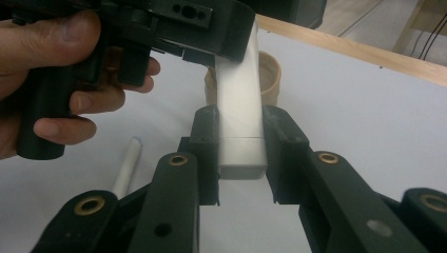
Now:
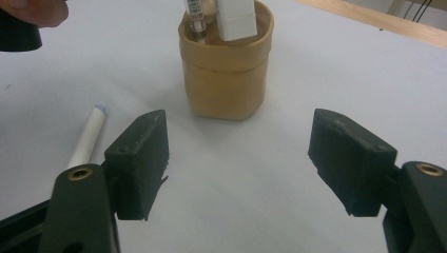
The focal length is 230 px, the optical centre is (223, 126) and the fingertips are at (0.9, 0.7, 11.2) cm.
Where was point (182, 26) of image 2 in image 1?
[208, 77]
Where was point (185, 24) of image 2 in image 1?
[209, 75]
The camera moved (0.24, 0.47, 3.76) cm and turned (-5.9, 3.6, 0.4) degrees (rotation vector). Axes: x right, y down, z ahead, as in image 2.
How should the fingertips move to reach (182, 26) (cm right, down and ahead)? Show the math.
In image 1: (208, 77)
Lens distortion: small
With the camera's turn undone = (208, 77) rotated by (5.9, -3.6, -0.4) degrees = (192, 51)
Disparity in y = 51 - 26 = 25 px
Pixels from centre = 51 - 126 = -75 px
Depth = (focal length · move down - pixels from centre · move ahead) / disparity = (230 · 0.47 - (-75) · 3.76) / 25 = (108.1 - (-282)) / 25 = 390.1 / 25 = 15.6 cm
Right of the camera = (x - centre x) · depth / focal length = (182 - 223) · 15.6 / 230 = -2.8 cm
Down from the camera = (y - centre y) · depth / focal length = (26 - 126) · 15.6 / 230 = -6.8 cm
Offset = (right, down, depth) - fingertips = (-2.8, -6.8, 15.6) - (0.9, 0.7, 11.2) = (-3.7, -7.5, 4.4) cm
Is that point where the fingertips would close? no
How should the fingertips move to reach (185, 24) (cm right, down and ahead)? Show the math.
In image 1: (209, 75)
Lens distortion: small
With the camera's turn undone = (209, 75) rotated by (5.9, -3.6, -0.4) degrees = (193, 49)
Disparity in y = 49 - 24 = 25 px
Pixels from centre = 49 - 126 = -77 px
Depth = (focal length · move down - pixels from centre · move ahead) / disparity = (230 · 0.47 - (-77) · 3.76) / 25 = (108.1 - (-289.52)) / 25 = 397.62 / 25 = 15.9 cm
Right of the camera = (x - centre x) · depth / focal length = (185 - 223) · 15.9 / 230 = -2.6 cm
Down from the camera = (y - centre y) · depth / focal length = (24 - 126) · 15.9 / 230 = -7.1 cm
Offset = (right, down, depth) - fingertips = (-2.6, -7.1, 15.9) - (0.9, 0.7, 11.2) = (-3.5, -7.8, 4.7) cm
Is that point where the fingertips would close? no
